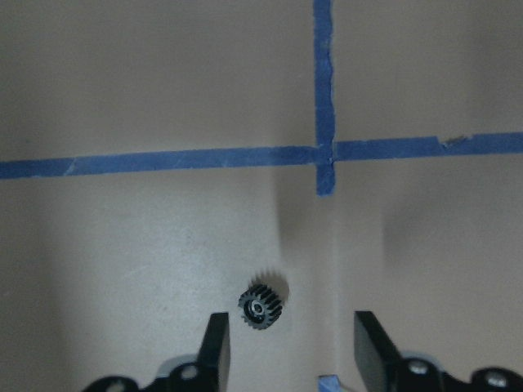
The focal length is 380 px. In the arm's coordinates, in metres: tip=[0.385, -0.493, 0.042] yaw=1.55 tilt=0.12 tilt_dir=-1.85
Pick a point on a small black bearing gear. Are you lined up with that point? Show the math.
Small black bearing gear: at (262, 308)
Going straight down, the gripper lands at: (295, 294)
Offset right in the picture: about -0.017 m
Offset up in the picture: about -0.005 m
Picture right, in the arm's axes = (cos(yaw), sin(yaw)) = (cos(1.55), sin(1.55)) = (0.021, 1.000)
Picture up, in the arm's axes = (-sin(yaw), cos(yaw)) = (-1.000, 0.021)
Move = offset right * picture right + offset up * picture up = -0.017 * (0.021, 1.000) + (-0.005) * (-1.000, 0.021) = (0.005, -0.017) m
Target = tip + move = (0.385, -0.493) + (0.005, -0.017) = (0.390, -0.510) m
Length of the move = sqrt(0.005^2 + (-0.017)^2) = 0.018 m
Lined up (within 0.02 m)? 0.018 < 0.02, so yes
